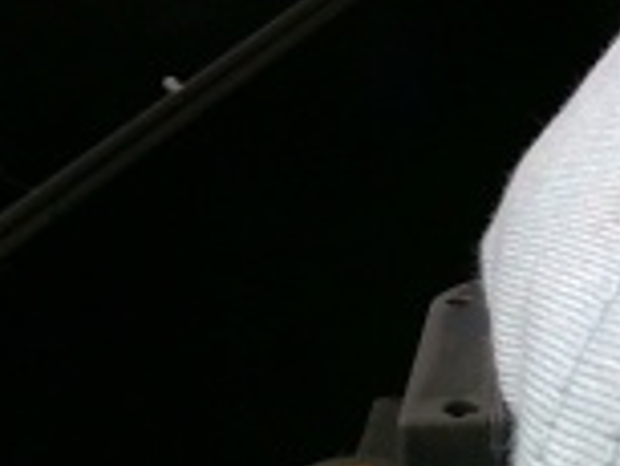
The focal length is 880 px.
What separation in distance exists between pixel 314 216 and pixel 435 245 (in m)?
0.18

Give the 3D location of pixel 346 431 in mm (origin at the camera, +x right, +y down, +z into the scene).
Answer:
(53, 276, 1230)

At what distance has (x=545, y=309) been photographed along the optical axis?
75mm

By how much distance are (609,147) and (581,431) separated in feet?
0.09

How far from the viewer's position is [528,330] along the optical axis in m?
0.08

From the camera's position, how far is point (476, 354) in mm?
89

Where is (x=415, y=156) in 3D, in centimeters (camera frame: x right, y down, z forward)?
(15.1, -10.7, 124.7)

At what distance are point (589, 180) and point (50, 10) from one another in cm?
112.4

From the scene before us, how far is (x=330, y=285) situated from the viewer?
1.22 m

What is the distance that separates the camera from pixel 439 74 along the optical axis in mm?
1252

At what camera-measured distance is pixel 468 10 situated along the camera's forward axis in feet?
4.15

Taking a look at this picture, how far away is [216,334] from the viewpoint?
1175mm

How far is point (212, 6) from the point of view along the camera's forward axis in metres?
1.17

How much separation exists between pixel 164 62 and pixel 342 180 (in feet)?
0.85

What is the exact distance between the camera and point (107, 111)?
114.7 cm

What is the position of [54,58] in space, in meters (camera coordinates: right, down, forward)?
(-0.282, -0.198, 1.132)
